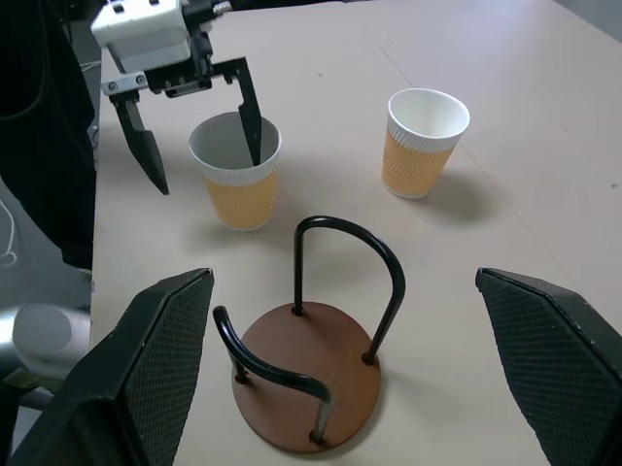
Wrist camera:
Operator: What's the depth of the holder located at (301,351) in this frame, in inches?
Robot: 10.9 inches
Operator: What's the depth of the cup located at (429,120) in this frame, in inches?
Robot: 14.3 inches
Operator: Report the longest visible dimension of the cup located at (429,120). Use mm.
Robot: 101 millimeters
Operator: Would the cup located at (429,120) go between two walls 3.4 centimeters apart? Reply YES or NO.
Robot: NO
